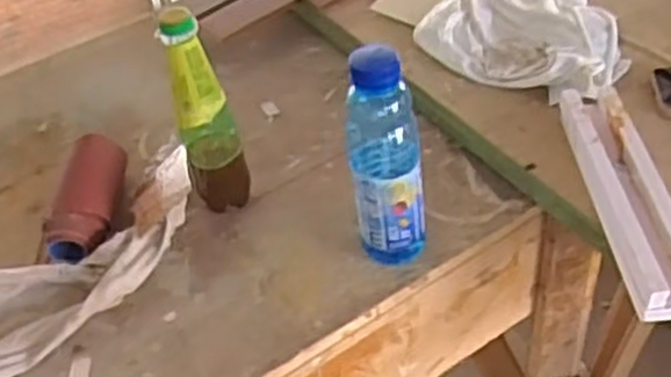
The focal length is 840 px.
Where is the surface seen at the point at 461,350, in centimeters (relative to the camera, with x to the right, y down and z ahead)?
(13.9, 17.9, 90.8)

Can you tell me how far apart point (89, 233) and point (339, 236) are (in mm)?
241

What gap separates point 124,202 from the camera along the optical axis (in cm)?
89.6

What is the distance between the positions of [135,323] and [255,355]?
0.13 meters

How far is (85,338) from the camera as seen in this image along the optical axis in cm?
77.2

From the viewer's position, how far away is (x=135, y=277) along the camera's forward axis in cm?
79.1

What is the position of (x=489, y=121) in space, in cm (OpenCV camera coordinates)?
(16.3, -7.1, 88.7)

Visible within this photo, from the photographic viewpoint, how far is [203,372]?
0.73m

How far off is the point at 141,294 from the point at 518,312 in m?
0.41

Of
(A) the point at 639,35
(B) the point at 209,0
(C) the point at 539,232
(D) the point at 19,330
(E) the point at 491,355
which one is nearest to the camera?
(D) the point at 19,330

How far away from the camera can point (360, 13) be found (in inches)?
41.45

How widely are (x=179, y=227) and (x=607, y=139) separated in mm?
437

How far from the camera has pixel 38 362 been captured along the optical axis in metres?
0.76

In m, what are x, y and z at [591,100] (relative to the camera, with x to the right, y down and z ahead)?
(0.264, -0.091, 0.858)

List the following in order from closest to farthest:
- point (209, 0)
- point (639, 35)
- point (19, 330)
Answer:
point (19, 330) → point (639, 35) → point (209, 0)

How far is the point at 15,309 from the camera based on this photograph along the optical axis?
31.65 inches

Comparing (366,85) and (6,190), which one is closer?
(366,85)

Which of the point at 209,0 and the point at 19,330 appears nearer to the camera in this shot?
the point at 19,330

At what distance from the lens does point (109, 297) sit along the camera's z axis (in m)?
0.78

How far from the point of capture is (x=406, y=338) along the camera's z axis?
32.41 inches

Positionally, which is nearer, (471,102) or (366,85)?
(366,85)

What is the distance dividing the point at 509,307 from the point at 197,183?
0.36 meters

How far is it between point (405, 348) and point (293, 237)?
0.522 feet
